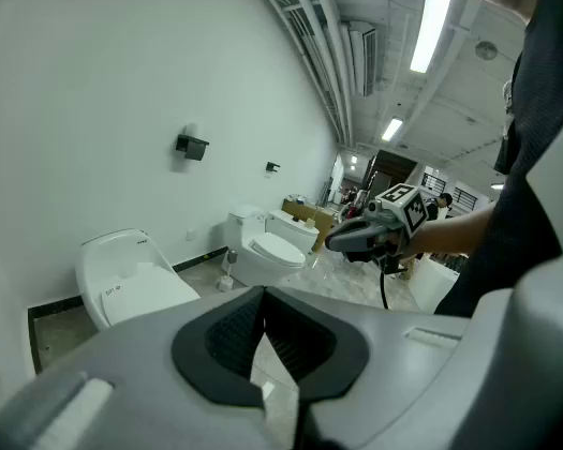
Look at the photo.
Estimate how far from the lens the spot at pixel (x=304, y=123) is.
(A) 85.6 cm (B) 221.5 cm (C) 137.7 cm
B
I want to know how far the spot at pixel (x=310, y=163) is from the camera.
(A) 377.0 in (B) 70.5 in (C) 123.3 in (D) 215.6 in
C
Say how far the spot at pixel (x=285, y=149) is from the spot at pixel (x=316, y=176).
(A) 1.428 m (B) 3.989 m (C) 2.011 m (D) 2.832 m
C
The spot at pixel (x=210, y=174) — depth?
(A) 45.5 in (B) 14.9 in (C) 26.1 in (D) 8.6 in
A
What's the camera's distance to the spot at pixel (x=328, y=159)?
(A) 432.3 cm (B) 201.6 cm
A
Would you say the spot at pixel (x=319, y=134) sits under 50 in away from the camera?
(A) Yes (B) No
B
